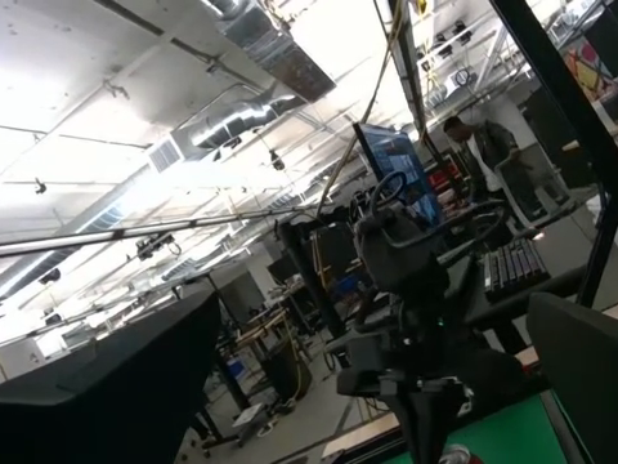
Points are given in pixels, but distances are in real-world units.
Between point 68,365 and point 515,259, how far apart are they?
127.7 centimetres

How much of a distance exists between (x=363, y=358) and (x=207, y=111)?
373.9cm

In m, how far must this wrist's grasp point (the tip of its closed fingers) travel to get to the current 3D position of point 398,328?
0.276

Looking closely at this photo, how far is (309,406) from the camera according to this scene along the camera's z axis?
4011 mm

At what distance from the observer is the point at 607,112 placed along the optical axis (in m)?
2.513

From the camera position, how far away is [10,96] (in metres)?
2.734

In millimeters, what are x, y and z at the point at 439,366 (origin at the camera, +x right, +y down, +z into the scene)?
(119, 123, 371)

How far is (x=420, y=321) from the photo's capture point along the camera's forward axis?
1.254ft

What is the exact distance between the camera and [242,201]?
5168 millimetres

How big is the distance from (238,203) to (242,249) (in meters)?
0.571

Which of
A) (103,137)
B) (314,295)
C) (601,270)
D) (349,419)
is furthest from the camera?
(103,137)

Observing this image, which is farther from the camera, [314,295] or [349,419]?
[349,419]

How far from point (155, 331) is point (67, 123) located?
11.983 ft

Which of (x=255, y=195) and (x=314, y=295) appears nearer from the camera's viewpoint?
(x=314, y=295)

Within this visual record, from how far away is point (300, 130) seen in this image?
514.8 cm

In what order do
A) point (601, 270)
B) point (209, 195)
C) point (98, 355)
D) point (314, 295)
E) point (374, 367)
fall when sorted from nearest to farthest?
point (98, 355), point (374, 367), point (601, 270), point (314, 295), point (209, 195)

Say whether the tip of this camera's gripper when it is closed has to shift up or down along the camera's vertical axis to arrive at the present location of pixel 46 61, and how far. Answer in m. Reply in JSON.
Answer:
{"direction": "up", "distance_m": 1.051}

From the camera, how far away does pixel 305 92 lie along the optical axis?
3799 millimetres

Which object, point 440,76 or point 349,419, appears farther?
point 440,76

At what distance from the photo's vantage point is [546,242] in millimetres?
1230

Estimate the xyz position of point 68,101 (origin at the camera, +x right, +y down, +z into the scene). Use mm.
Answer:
(-1678, -916, 3031)

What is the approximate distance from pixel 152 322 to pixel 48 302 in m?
5.686

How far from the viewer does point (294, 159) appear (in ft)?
16.965

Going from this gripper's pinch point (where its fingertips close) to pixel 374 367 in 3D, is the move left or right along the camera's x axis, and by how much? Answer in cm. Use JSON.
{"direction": "right", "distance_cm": 4.3}

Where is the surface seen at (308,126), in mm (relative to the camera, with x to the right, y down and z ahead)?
(1, -1289, 5157)

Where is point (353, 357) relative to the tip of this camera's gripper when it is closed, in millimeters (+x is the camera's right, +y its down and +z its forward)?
(25, 100, 287)

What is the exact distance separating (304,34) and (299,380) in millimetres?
3411
